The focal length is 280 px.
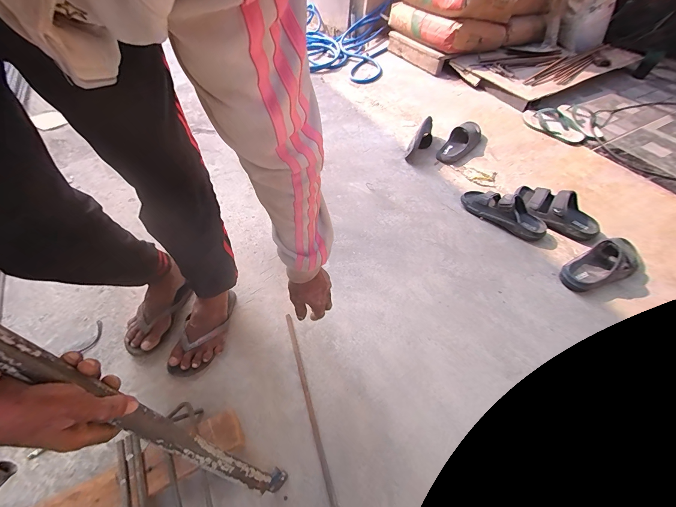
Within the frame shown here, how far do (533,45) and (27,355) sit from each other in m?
2.101

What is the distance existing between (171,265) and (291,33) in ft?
2.098

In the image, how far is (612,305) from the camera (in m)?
0.795

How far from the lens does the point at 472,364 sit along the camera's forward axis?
2.236 feet

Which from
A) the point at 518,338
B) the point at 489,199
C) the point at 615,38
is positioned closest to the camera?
the point at 518,338

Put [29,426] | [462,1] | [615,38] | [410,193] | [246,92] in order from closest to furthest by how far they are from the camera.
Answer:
[246,92] → [29,426] → [410,193] → [462,1] → [615,38]

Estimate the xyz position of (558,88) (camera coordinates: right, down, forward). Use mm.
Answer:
(1075, -804, 1393)

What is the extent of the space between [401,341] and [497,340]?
0.800ft

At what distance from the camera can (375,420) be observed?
1.996 ft

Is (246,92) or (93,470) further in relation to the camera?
(93,470)

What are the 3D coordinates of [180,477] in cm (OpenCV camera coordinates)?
(-28.7, 40.7, 51.7)

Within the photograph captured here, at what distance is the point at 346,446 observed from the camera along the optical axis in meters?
0.582

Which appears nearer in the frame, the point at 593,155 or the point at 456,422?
the point at 456,422

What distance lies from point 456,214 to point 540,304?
384mm

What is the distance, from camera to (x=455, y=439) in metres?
0.579

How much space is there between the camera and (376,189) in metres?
1.087

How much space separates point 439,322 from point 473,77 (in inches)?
50.93

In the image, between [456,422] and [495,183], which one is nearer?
[456,422]

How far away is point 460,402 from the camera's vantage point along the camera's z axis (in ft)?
2.043

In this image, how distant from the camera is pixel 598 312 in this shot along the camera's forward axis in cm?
76.3

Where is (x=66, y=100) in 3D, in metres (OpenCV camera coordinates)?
(-0.359, -0.202, 0.376)

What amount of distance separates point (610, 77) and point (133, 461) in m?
2.416

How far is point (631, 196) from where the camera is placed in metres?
0.990
